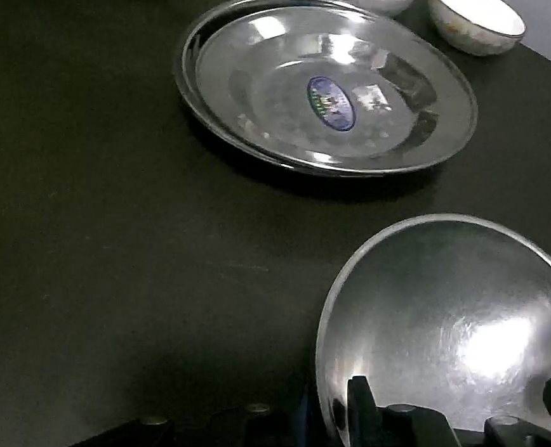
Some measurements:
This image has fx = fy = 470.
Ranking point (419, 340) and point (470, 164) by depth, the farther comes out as point (470, 164).
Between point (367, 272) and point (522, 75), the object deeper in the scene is point (522, 75).
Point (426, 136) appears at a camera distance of 24.8 centimetres.
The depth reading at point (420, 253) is 18.1 centimetres.
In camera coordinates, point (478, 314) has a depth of 18.3 centimetres.
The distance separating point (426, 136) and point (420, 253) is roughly 9.4 centimetres.
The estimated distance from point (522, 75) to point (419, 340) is 29.6 centimetres.
